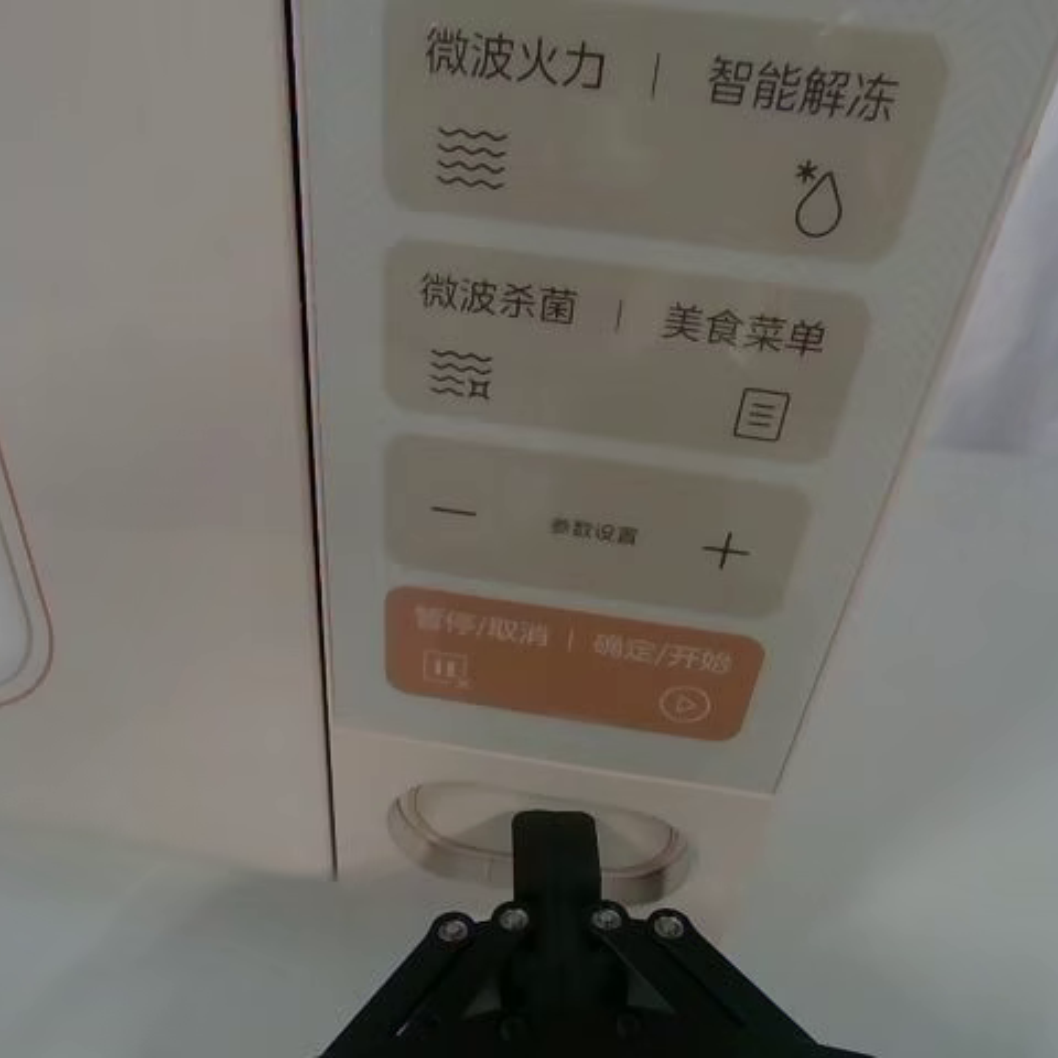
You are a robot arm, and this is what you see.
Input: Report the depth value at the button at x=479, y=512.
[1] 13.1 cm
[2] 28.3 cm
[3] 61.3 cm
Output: [1] 13.1 cm
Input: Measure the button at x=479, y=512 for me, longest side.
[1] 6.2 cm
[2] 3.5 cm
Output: [1] 6.2 cm
